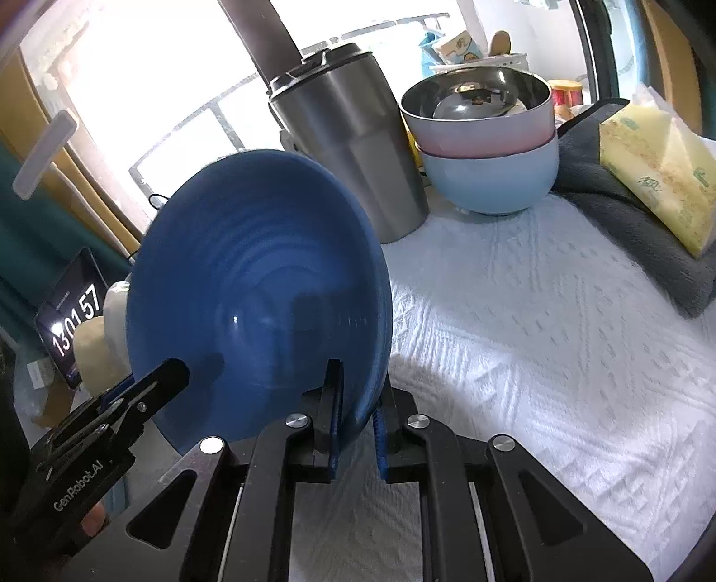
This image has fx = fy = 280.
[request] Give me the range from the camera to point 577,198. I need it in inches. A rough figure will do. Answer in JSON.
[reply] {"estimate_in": 7}
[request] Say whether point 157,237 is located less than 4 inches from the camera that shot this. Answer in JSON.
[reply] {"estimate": false}
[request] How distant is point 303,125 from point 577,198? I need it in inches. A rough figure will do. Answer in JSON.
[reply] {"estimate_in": 9}
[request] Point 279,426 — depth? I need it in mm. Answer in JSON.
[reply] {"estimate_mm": 73}
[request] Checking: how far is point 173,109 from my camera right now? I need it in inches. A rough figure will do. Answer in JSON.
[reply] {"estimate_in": 47}
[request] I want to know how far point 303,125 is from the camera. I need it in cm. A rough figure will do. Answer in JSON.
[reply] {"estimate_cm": 17}
